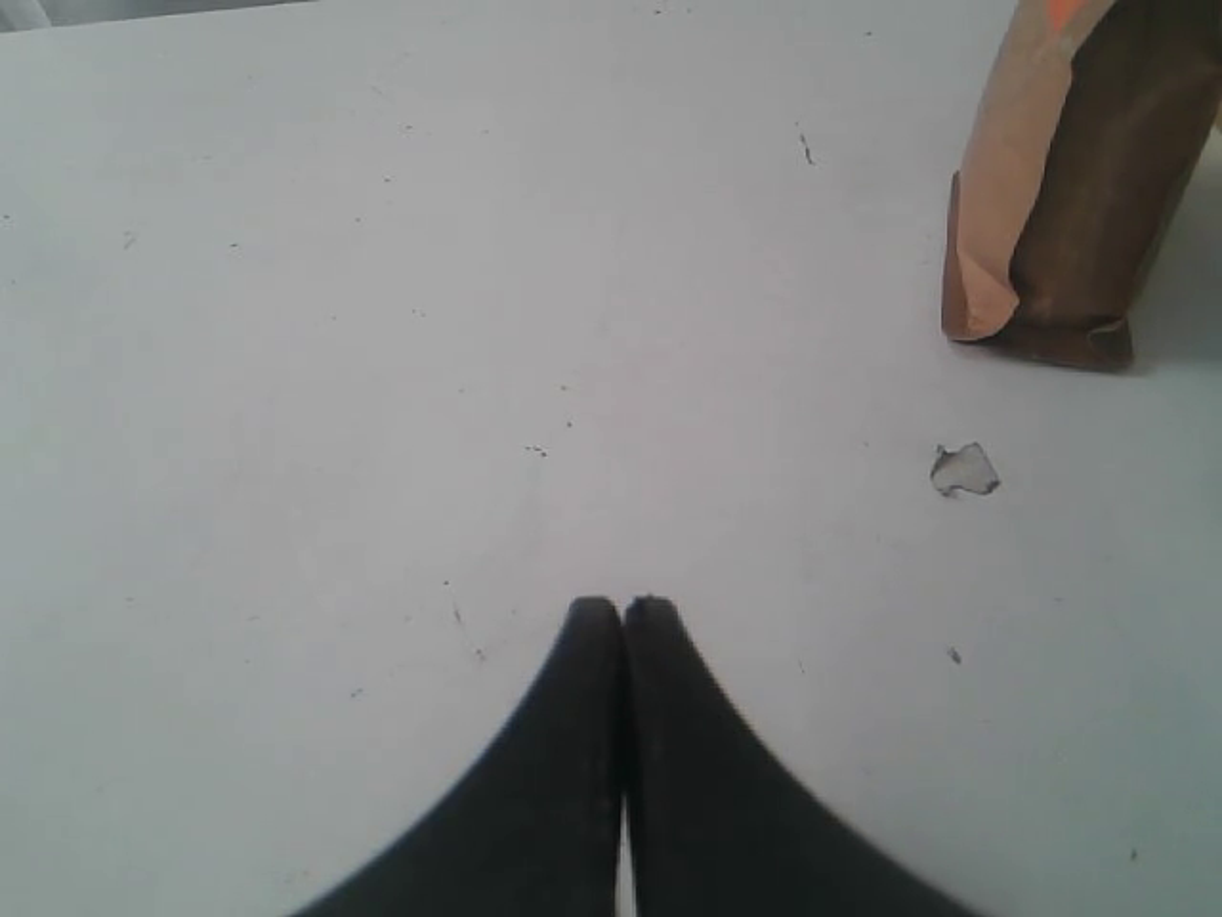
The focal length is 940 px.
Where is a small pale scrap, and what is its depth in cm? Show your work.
Pixel: (965, 469)
Endpoints: (932, 471), (993, 468)
Apparent size = √((993 − 932)² + (471 − 468)²) = 61 px
True size ≈ 1.9 cm
Distance = focal length × true size / apparent size = 940 × 1.9 / 61 = 29.3 cm
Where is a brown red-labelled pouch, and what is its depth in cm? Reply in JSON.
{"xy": [1100, 100], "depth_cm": 26.6}
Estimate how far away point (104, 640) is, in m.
0.272
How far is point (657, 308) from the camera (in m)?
0.367
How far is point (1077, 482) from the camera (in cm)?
28.9
